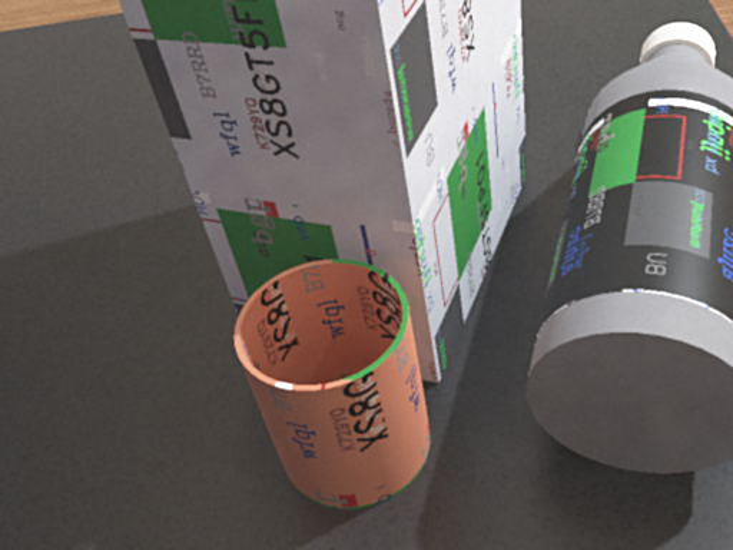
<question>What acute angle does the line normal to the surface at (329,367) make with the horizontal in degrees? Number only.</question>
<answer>1</answer>
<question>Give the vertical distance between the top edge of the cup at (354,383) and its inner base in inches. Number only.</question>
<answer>2</answer>
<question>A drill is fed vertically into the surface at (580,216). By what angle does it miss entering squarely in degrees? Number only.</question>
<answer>48</answer>
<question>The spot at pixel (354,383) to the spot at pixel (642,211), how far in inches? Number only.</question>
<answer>4</answer>
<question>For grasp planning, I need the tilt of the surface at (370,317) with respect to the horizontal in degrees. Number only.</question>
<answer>90</answer>
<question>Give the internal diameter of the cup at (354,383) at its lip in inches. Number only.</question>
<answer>2</answer>
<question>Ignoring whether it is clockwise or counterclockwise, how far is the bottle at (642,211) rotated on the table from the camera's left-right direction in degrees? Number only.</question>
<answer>72</answer>
